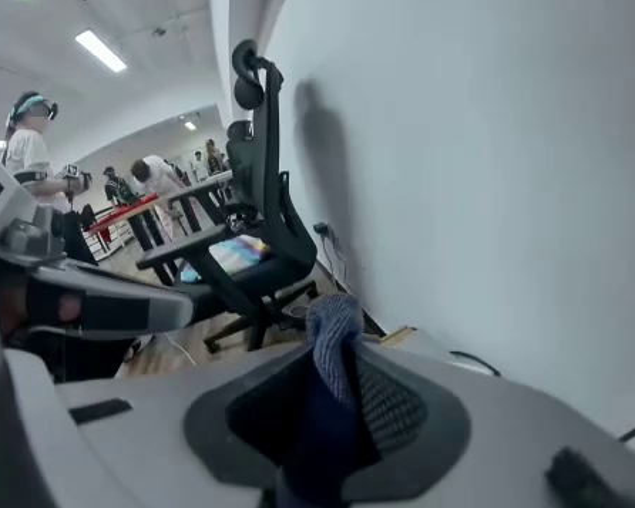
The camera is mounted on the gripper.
Question: the camera and the point at (497, 283) more than 12 cm apart?
Answer: yep

Question: The cloth near (332, 403) and the point at (245, 262): which of them is farther from the lens? Reply in plain English.
Answer: The point at (245, 262), by depth.

Question: Any idea how far the cloth near (332, 403) is from the point at (245, 262)? Reply in plain English.
Answer: Close to 66.3 cm.

Question: In terms of distance from the camera, by what margin does the point at (326, 57) exceed the point at (296, 369)? Reply in plain English.
Answer: by 36.5 cm

Question: From the camera, how far is the point at (379, 51)? Reply in plain English.
Answer: The depth is 29.8 cm.

Question: How much farther off is the point at (271, 184) than the point at (456, 113)? Reply in plain English.
Answer: Roughly 34.9 cm farther from the camera.

Question: What's the spatial distance between the point at (271, 184) and the point at (497, 283)? Reply in plain English.
Answer: The distance is about 57.5 cm.

